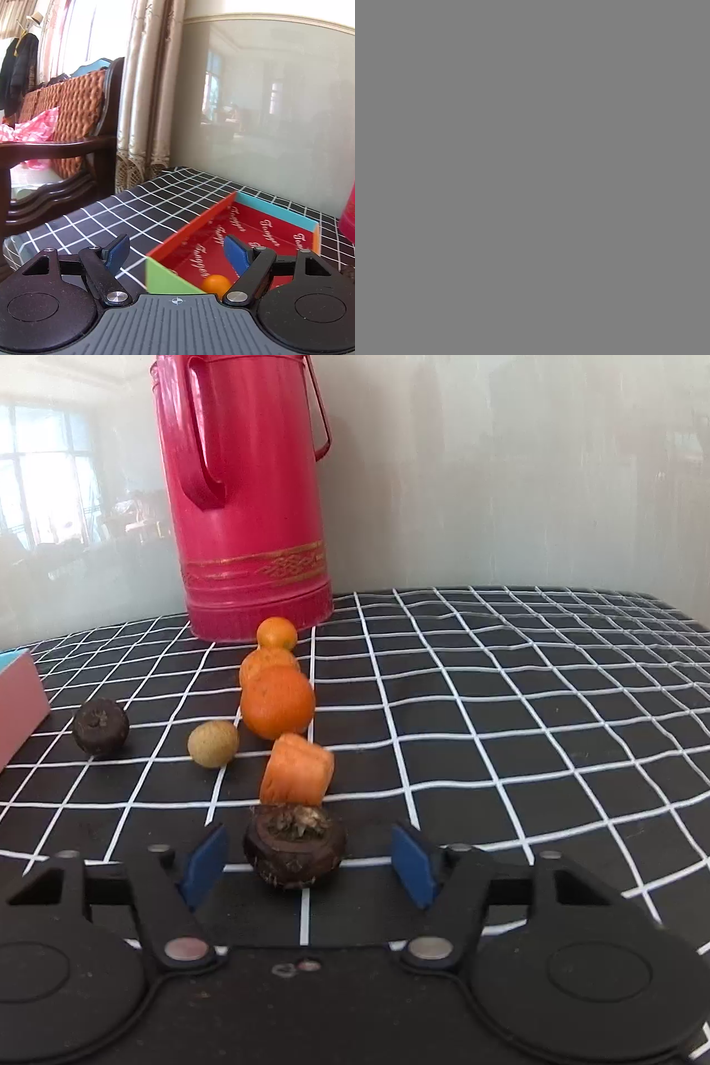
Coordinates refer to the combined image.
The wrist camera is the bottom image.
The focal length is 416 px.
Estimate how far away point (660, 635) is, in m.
0.314
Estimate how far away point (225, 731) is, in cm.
20.6
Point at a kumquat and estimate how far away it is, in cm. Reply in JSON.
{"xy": [276, 633], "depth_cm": 30.9}
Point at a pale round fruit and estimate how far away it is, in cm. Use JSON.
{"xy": [213, 745], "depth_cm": 20.3}
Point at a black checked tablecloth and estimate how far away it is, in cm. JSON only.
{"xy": [543, 717], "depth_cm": 22.0}
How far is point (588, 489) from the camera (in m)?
0.378
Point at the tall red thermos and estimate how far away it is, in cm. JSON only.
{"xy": [254, 494], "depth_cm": 29.3}
